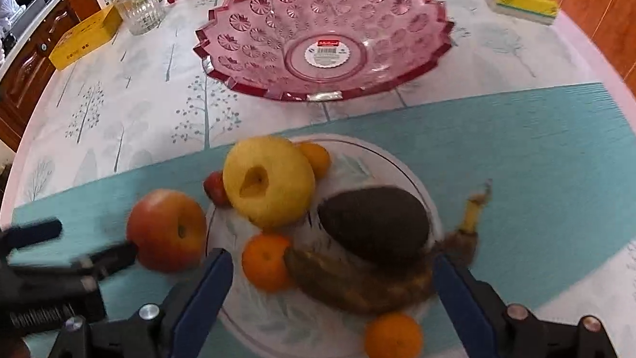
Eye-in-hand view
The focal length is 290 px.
What is the direct line distance between the avocado at pixel x=374, y=224 and the brown banana at pixel x=360, y=284?

About 4.1 cm.

Depth to the yellow apple, please.

About 19.6 cm.

Which is at a greater distance from the camera, the orange or the empty pink bowl?

The empty pink bowl is deeper.

Tell me if the yellow apple is wider than 3 cm. Return a boolean.

True

